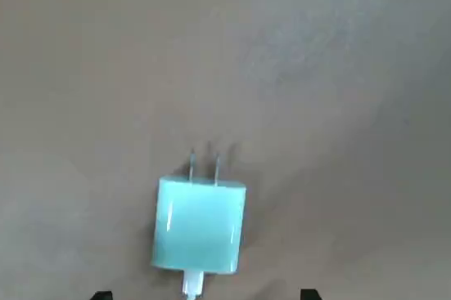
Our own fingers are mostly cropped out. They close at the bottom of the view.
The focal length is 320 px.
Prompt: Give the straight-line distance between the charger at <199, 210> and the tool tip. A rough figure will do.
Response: 41 millimetres

